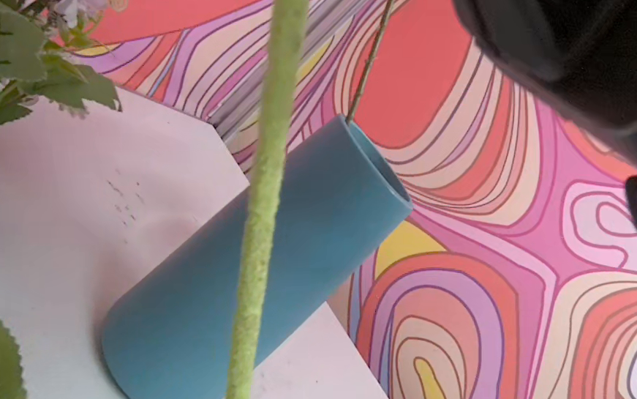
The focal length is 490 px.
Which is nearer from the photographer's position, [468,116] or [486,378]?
[486,378]

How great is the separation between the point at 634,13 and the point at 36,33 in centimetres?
25.5

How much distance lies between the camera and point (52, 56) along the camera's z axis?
0.964 feet

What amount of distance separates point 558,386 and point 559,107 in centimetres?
66.6

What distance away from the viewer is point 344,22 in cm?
79.8

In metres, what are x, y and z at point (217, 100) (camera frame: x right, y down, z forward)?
(-0.155, -0.140, 0.827)

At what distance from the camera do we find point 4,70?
0.889 ft

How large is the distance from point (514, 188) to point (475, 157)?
7.0 centimetres

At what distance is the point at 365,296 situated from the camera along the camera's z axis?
29.51 inches

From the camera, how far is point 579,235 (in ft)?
2.105

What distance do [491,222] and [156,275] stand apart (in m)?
0.508

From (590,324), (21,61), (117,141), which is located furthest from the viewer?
(590,324)

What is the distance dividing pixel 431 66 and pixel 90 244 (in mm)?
532

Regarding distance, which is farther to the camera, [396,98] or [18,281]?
[396,98]

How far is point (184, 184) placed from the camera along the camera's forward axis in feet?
1.941

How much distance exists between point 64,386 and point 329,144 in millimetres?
206

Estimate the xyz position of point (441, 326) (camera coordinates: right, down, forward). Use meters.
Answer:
(0.186, 0.178, 0.701)

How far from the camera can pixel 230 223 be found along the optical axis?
0.993 ft

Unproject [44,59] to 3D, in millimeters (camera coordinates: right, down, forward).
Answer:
(-144, -67, 289)

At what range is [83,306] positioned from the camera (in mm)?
347

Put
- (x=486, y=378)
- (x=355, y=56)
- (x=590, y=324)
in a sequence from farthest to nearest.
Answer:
(x=355, y=56) → (x=486, y=378) → (x=590, y=324)

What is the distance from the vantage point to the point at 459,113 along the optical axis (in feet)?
2.364

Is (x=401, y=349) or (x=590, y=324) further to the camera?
(x=401, y=349)
